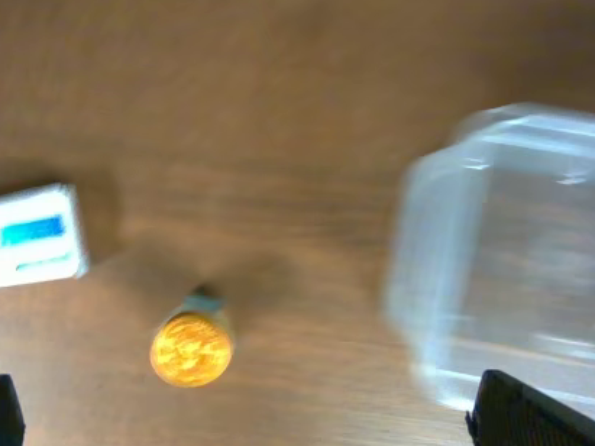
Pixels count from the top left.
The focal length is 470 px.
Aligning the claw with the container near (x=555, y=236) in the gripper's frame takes 20 cm right and 6 cm down.
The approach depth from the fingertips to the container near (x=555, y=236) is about 20 cm.
